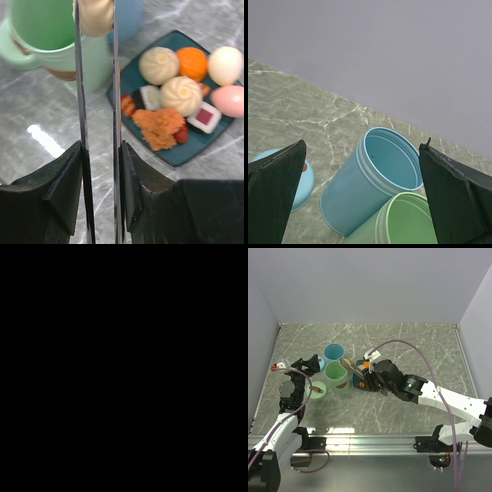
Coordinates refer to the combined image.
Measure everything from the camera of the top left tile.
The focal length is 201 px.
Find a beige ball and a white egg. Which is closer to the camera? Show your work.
Beige ball: at (95, 15), depth ~ 12.5 cm
White egg: at (225, 65), depth ~ 29.1 cm
Depths: 12.5 < 29.1
Closer to the camera: beige ball
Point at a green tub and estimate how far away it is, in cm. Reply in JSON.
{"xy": [52, 31], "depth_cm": 31.2}
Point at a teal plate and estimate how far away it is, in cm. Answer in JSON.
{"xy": [182, 155], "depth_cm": 31.4}
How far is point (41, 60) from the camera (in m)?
0.237
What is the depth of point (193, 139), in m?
0.319
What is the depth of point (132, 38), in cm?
36.9
